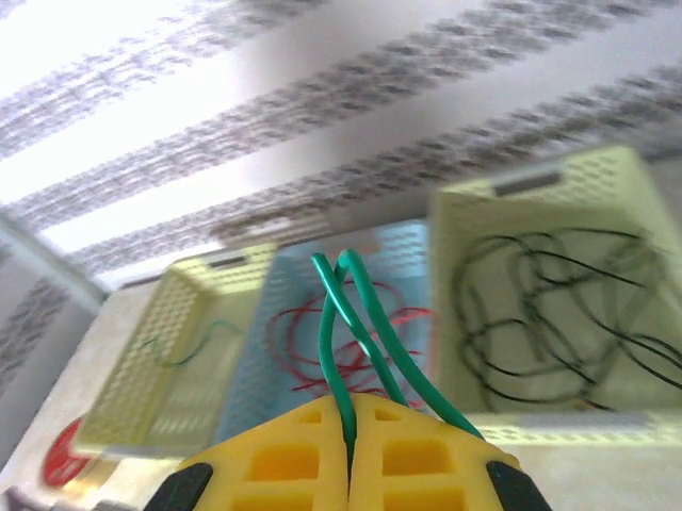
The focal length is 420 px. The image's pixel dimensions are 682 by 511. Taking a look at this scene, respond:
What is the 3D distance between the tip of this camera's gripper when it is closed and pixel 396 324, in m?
0.41

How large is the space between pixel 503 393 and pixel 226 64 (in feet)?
1.59

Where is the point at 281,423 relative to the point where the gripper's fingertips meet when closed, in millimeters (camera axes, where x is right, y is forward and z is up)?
(-12, -17, 5)

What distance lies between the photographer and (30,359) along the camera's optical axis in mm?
771

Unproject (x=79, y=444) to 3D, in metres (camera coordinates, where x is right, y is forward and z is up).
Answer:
(-0.305, 0.482, -0.215)

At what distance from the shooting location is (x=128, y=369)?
0.56 meters

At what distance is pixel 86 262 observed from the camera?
841 millimetres

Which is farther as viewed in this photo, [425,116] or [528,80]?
[425,116]

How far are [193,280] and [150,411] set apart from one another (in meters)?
0.21

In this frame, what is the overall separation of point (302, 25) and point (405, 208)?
290mm

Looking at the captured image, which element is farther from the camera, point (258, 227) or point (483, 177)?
point (258, 227)

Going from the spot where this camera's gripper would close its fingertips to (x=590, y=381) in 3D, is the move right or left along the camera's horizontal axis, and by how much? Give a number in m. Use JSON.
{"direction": "right", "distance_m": 0.222}

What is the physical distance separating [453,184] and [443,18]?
7.07 inches

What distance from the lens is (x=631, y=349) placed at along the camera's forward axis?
1.223 ft

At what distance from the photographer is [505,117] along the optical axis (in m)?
0.52

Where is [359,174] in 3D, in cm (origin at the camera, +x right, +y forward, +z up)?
(2.7, 60.9, 12.5)

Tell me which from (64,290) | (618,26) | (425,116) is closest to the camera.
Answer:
(618,26)

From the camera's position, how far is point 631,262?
424 millimetres

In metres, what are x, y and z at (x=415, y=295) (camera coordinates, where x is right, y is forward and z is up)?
(0.091, 0.521, -0.044)

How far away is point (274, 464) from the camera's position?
72mm

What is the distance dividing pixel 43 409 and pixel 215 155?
0.52m

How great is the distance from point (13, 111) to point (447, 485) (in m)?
0.77

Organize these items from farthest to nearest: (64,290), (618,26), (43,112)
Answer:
1. (64,290)
2. (43,112)
3. (618,26)

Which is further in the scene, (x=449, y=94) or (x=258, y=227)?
(x=258, y=227)

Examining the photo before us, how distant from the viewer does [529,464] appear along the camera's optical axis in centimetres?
35.2

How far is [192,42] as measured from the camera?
0.50 meters

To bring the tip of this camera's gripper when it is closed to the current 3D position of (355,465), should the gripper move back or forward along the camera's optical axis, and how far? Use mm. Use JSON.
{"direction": "back", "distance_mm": 30}
